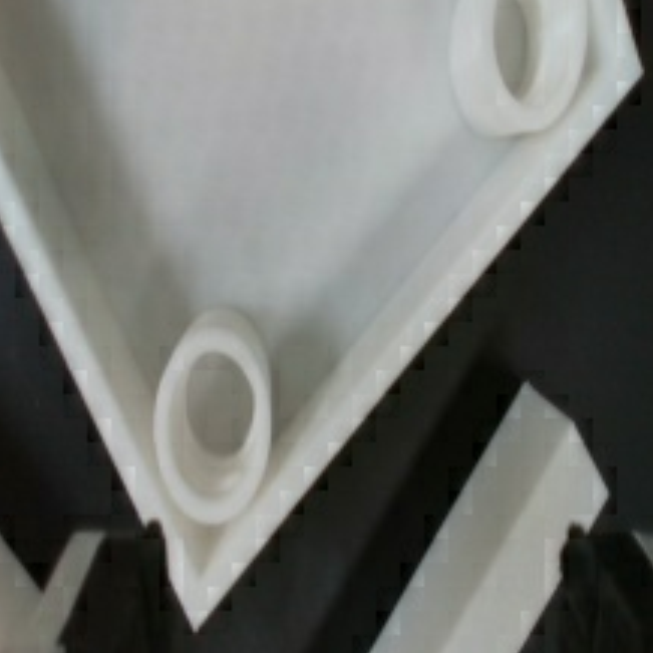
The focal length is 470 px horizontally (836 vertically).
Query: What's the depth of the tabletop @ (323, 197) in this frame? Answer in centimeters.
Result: About 16.0 centimeters.
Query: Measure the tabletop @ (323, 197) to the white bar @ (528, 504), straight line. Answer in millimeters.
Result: The distance is about 88 millimeters.
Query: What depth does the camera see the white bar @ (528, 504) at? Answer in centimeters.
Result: Somewhere near 15.6 centimeters.
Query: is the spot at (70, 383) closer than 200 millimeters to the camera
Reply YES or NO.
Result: YES
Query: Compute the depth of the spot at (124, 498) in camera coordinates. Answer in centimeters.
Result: Looks like 16.2 centimeters.
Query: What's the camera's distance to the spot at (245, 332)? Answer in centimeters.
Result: The depth is 14.7 centimeters.
